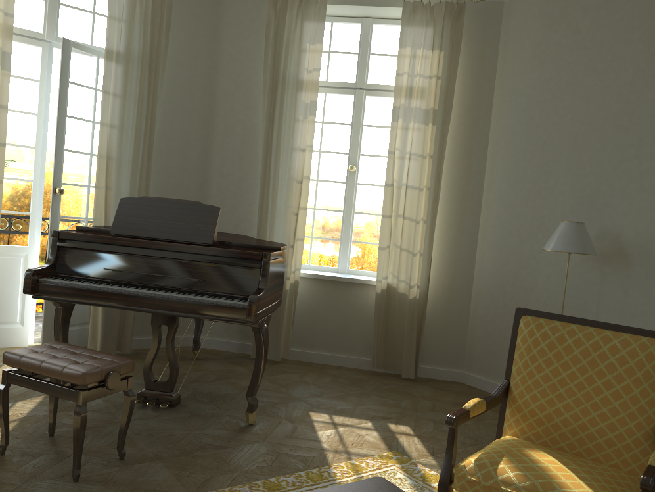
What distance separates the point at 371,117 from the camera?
19.0 ft

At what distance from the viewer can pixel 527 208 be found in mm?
4972

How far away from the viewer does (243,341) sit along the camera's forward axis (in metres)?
5.74

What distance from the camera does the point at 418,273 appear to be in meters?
5.27

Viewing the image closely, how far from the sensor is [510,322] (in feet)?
16.6

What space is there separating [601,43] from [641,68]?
407mm

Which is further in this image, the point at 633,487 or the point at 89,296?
the point at 89,296

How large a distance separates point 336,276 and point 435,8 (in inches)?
101

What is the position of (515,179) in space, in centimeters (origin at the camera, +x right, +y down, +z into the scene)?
(164, -58, 508)

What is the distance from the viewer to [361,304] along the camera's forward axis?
556 cm

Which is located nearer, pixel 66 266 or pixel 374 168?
pixel 66 266

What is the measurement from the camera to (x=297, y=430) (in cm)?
383

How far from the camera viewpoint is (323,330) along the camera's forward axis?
18.4 ft

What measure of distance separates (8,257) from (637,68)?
5.30 meters

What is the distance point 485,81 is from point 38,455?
454 centimetres

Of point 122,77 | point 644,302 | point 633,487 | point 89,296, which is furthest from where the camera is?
point 122,77

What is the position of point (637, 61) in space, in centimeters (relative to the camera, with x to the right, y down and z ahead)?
(227, -135, 429)

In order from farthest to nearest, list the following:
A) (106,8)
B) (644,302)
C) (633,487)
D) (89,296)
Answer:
(106,8), (644,302), (89,296), (633,487)

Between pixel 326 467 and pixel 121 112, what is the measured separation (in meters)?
3.46

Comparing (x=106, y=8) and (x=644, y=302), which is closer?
(x=644, y=302)

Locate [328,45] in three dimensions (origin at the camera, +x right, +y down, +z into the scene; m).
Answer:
(0.01, -2.00, 5.83)

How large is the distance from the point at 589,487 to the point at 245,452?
1.99m

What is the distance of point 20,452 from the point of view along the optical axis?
3120 mm
